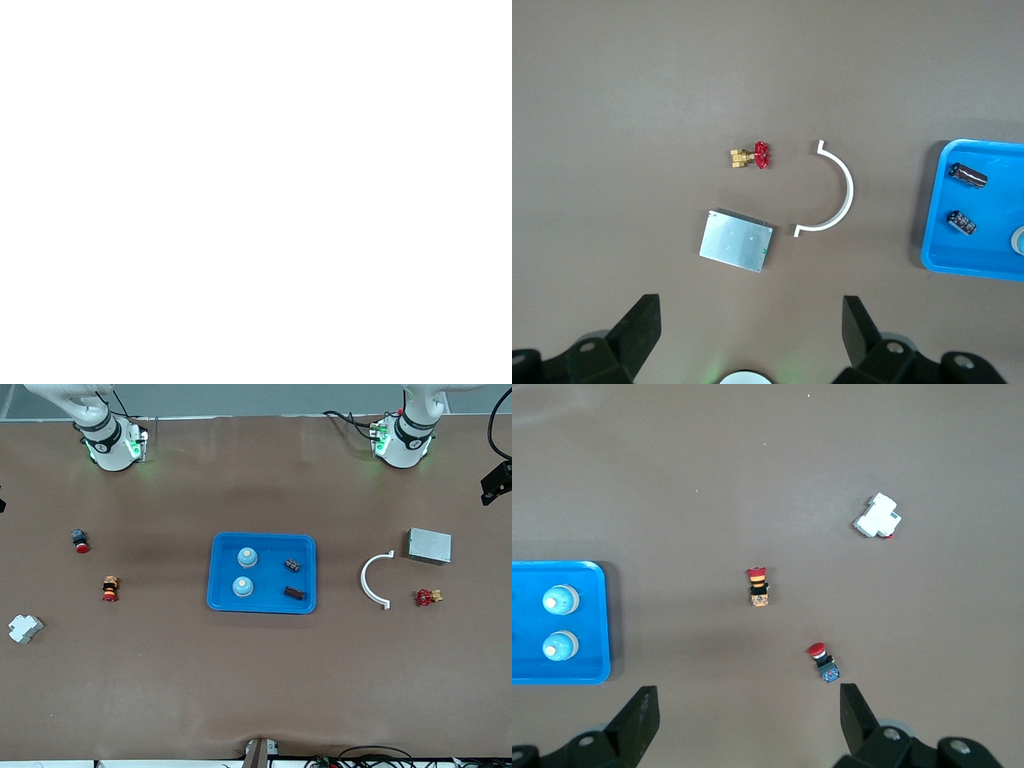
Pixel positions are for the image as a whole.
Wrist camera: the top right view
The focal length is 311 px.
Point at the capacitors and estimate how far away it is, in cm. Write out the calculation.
Location: (967, 173)
Edge pixels: (950, 167), (985, 183)
Size in the image = sqrt((985 - 950)^2 + (183 - 167)^2) = 38 px
Actual size ≈ 6.9 cm
Distance from the camera = focal length * actual size / size in the image = 311 * 6.9 / 38 = 56.5 cm
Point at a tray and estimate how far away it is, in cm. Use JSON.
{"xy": [935, 240], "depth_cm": 63.0}
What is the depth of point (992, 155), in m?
0.595
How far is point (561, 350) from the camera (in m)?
0.732
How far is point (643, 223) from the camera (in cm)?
66.3
